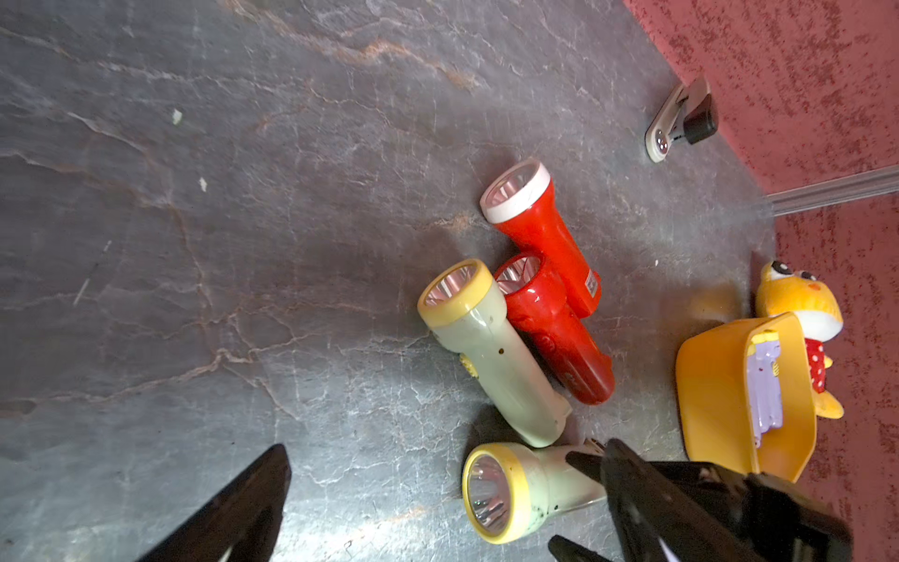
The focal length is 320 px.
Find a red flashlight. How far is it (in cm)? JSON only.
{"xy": [541, 314], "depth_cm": 19.7}
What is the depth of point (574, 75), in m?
0.311
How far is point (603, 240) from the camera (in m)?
0.310
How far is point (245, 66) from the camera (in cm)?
15.6
